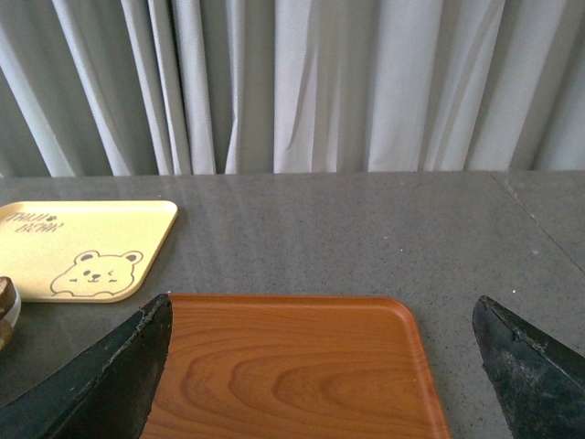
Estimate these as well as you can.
the wooden tray near (260, 366) target offset from the gripper tips = left 4 cm; down 23 cm; forward 16 cm
